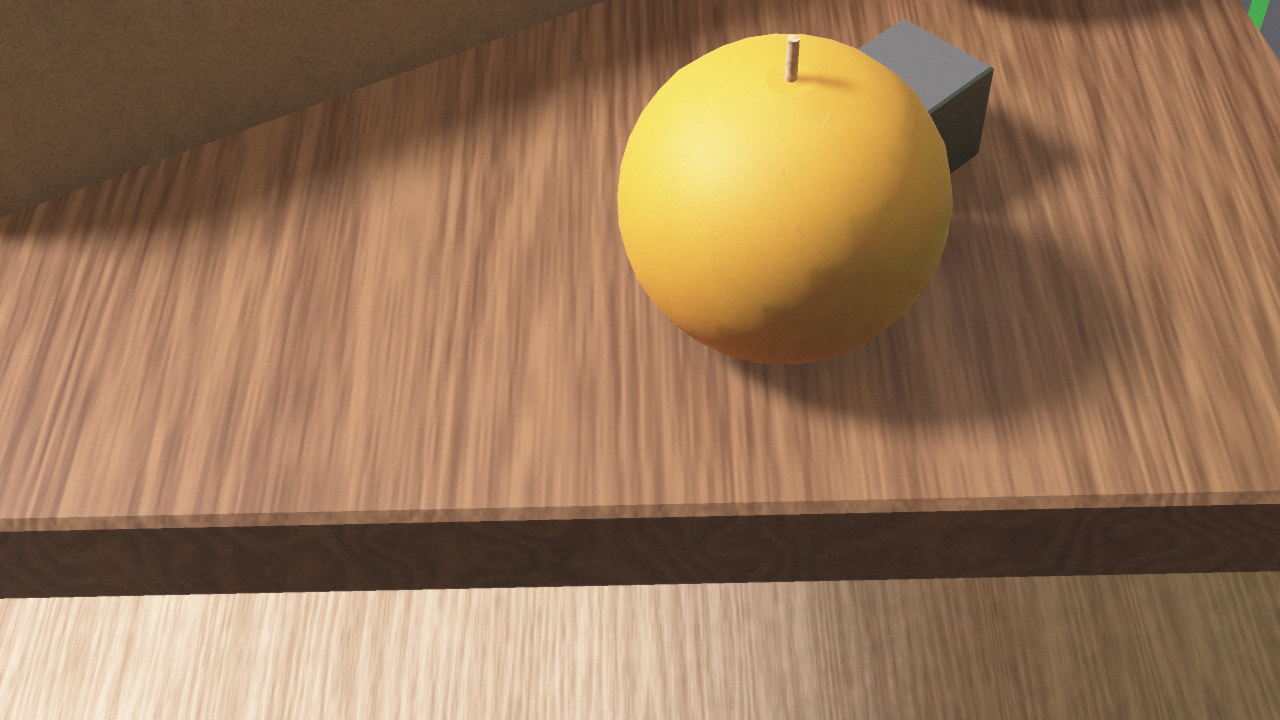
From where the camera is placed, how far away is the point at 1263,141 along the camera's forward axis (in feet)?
1.337

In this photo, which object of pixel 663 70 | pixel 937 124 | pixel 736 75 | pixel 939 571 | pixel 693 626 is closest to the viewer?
pixel 736 75

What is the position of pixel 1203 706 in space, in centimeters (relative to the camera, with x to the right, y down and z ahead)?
(39.9, 24.5, 111.1)

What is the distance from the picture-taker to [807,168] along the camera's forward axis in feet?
1.023

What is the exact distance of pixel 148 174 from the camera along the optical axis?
0.409m

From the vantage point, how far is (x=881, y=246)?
1.042 ft

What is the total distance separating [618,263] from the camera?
383 mm

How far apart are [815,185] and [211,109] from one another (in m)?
0.179

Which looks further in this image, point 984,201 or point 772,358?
point 984,201

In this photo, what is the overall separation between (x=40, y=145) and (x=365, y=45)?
0.087 m

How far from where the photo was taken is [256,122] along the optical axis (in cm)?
42.0

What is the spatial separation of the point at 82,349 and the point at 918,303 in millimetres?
197

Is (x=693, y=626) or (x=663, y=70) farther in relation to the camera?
(x=693, y=626)

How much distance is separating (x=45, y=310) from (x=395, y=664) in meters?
0.806

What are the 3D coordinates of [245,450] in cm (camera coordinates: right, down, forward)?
(-8.7, 2.0, 34.7)

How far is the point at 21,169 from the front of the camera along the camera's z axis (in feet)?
1.288

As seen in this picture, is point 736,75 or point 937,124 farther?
point 937,124

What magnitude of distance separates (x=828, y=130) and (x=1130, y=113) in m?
0.139

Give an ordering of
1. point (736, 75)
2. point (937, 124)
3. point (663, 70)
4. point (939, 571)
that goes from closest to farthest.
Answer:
point (736, 75) < point (939, 571) < point (937, 124) < point (663, 70)

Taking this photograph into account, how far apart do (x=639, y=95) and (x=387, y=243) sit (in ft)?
0.275

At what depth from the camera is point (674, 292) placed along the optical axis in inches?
13.01

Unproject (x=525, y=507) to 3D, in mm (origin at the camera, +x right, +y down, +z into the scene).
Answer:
(-24, 32, 335)

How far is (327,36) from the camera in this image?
413 millimetres
